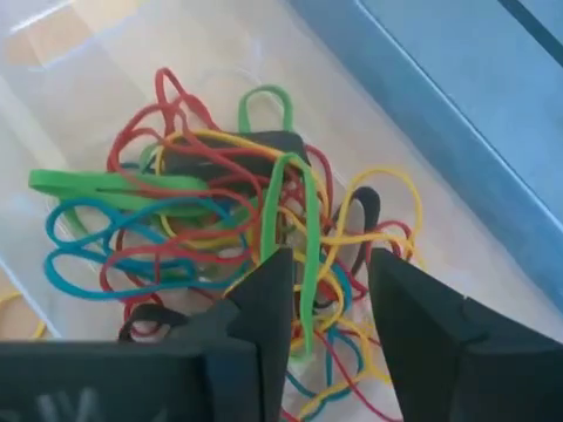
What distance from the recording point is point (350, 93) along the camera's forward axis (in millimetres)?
213

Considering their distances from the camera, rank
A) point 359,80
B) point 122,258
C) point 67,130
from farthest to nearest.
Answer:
point 359,80
point 67,130
point 122,258

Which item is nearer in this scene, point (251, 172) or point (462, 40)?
point (251, 172)

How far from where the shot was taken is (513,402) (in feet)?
0.162

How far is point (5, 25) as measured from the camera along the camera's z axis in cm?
19.2

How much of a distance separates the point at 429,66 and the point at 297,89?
8.3cm

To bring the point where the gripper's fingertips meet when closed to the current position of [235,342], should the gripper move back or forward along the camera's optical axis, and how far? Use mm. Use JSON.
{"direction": "back", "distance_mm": 49}

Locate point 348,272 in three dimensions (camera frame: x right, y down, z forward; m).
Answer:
(0.031, 0.028, 0.174)

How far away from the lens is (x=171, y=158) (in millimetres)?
166

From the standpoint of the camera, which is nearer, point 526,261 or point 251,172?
point 251,172

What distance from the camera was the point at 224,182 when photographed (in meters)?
0.165

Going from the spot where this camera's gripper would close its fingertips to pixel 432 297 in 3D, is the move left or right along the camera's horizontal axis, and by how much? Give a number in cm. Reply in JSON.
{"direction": "right", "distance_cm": 1.7}

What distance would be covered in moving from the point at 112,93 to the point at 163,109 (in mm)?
30

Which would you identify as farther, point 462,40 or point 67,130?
point 462,40

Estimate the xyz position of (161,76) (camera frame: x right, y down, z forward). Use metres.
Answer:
(-0.060, -0.067, 0.192)

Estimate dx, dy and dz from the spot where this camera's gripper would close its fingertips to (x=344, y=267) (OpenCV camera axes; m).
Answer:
(0.015, 0.007, 0.064)

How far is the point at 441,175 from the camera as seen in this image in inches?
8.24

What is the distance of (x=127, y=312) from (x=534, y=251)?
21.0 cm

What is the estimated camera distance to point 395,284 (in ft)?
0.281

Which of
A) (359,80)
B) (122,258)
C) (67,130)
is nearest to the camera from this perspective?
(122,258)

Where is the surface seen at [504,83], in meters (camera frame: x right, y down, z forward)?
(0.138, -0.079, 0.231)

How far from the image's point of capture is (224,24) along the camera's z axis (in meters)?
0.212

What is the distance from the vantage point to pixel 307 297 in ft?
0.497

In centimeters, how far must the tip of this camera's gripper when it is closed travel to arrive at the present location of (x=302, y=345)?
6.5

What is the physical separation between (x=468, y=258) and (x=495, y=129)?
81 millimetres

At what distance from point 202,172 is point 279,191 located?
0.035 meters

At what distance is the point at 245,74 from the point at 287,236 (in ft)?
0.316
